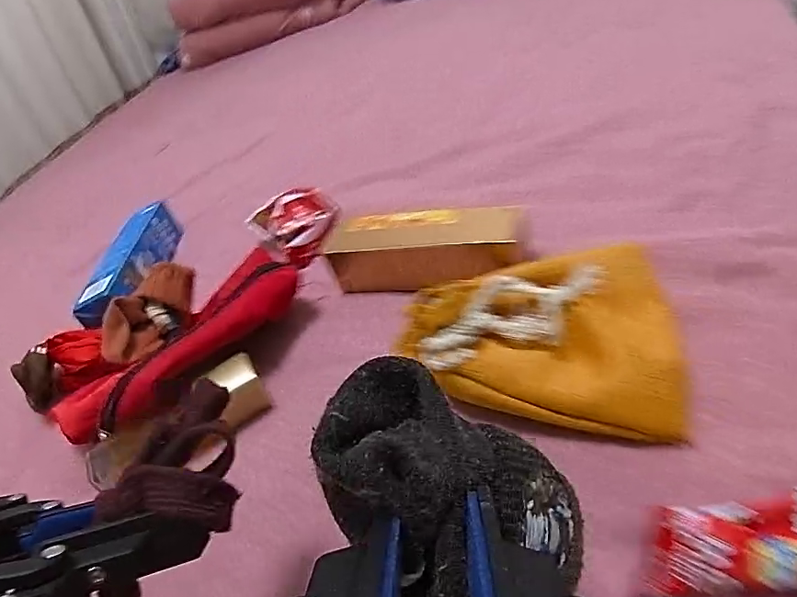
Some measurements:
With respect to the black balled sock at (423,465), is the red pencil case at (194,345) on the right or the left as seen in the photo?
left
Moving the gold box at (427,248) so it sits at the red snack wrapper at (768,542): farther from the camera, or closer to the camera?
closer
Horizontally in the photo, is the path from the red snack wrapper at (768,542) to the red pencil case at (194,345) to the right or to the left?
left
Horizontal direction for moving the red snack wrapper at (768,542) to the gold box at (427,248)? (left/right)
left
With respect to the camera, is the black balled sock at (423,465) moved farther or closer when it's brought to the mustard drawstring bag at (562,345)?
farther
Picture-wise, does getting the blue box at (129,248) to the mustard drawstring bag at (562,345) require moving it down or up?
down
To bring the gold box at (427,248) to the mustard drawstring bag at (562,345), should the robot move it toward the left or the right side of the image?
right
